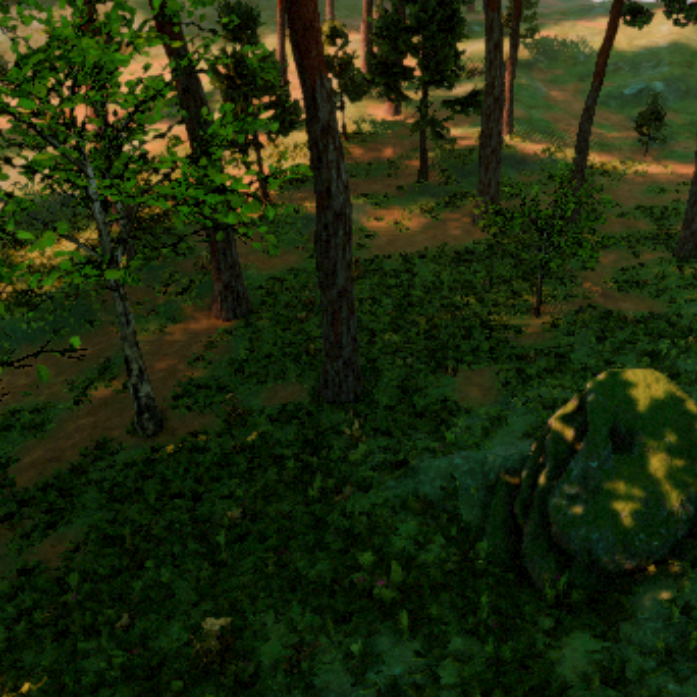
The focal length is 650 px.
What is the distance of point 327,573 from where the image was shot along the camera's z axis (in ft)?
37.2

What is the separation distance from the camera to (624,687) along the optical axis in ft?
24.5

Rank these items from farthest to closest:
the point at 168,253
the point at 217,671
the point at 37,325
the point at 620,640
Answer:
the point at 168,253, the point at 37,325, the point at 217,671, the point at 620,640

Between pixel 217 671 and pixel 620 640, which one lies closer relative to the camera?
pixel 620 640

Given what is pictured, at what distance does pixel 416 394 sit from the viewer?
1878cm

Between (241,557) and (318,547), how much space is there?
1.52 metres

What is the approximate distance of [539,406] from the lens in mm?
14881

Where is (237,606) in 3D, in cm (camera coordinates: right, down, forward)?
(-174, 428, 1159)

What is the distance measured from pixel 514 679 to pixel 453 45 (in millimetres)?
29054

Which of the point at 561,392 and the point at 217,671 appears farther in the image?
the point at 561,392

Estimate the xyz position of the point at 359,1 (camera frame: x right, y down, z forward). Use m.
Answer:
(1.57, -38.48, 70.75)

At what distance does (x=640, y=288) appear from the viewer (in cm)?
2273

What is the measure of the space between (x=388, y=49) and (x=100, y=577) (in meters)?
24.2

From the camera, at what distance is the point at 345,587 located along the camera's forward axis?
1101 centimetres

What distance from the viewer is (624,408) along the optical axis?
994cm

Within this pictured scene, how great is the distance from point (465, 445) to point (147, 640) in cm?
720

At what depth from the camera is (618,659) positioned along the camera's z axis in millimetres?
7838

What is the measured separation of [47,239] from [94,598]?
6518 mm

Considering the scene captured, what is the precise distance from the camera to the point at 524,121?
38.6 meters

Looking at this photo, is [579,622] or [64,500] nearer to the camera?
[579,622]

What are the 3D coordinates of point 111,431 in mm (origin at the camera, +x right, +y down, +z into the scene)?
(-6242, 2171, 19099)

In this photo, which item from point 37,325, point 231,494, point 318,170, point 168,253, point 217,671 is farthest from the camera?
point 168,253

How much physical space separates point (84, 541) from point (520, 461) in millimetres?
9169
